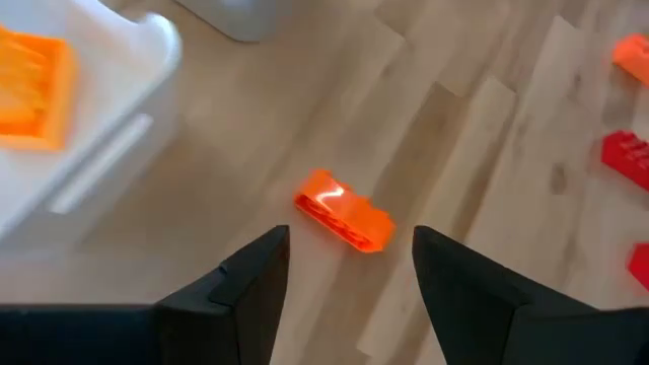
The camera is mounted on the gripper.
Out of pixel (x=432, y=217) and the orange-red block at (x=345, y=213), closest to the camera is the orange-red block at (x=345, y=213).
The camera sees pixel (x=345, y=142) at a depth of 25.5 centimeters.
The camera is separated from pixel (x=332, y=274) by 22.6 centimeters.
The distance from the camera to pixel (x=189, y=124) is 22.5 centimeters.
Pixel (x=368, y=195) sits 24.9 centimeters from the camera.
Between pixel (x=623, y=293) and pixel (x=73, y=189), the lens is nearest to pixel (x=73, y=189).
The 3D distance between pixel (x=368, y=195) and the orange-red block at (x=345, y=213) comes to 4.7 centimeters.
